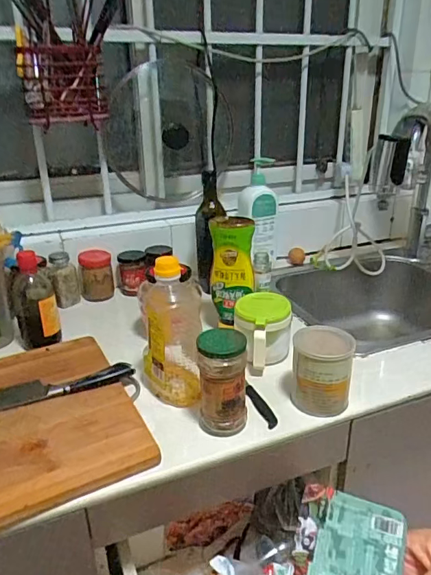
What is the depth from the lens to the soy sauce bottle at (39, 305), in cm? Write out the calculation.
Edges: (23, 249), (44, 347)
Actual size parallel to the image plane ≈ 18.1 cm
Apparent size = √((44 − 23)² + (347 − 249)²) = 100 px
Focal length ≈ 460 px
Distance from the camera = focal length × actual size ÷ apparent size = 460 × 18.1 ÷ 100 = 83.3 cm
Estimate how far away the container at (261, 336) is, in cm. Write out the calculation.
Edges: (260, 292), (260, 374)
Actual size parallel to the image plane ≈ 13.9 cm
Apparent size = 374 − 292 = 82 px
Distance from the camera = focal length × actual size ÷ apparent size = 460 × 13.9 ÷ 82 = 78.0 cm
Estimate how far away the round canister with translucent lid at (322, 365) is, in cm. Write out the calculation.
Edges: (322, 325), (322, 417)
Actual size parallel to the image plane ≈ 13.4 cm
Apparent size = 417 − 325 = 92 px
Distance from the camera = focal length × actual size ÷ apparent size = 460 × 13.4 ÷ 92 = 67.0 cm
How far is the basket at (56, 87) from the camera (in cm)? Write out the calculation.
Edges: (44, 43), (44, 129)
Actual size parallel to the image plane ≈ 16.9 cm
Apparent size = 129 − 43 = 86 px
Distance from the camera = focal length × actual size ÷ apparent size = 460 × 16.9 ÷ 86 = 90.4 cm
